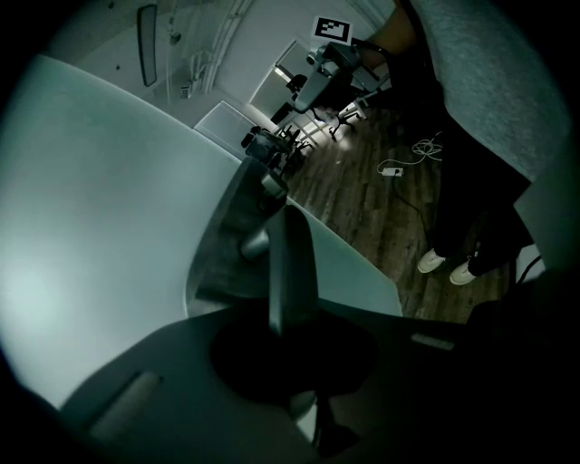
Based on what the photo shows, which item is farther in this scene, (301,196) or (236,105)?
(236,105)

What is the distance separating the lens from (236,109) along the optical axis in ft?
8.496

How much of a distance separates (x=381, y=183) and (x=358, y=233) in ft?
1.690

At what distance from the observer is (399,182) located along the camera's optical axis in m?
0.938

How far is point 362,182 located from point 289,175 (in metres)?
1.712

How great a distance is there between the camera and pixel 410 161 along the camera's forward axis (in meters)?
0.910

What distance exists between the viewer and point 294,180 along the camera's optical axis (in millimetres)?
2400

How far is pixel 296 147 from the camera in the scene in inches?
101.98

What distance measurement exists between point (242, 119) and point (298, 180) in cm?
231.9

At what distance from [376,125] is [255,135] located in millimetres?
2122

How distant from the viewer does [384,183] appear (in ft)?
3.407

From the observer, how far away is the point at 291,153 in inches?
103.63

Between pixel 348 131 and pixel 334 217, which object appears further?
pixel 348 131

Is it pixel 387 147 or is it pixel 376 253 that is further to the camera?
pixel 387 147

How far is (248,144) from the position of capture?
2.559 m

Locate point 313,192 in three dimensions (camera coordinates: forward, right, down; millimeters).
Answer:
(1802, 307, -486)

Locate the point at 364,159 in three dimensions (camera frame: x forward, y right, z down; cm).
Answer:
(133.0, 83.7, -78.1)

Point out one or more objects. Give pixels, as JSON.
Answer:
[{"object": "round standoff", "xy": [256, 242]}, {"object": "loose cable", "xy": [426, 151]}]
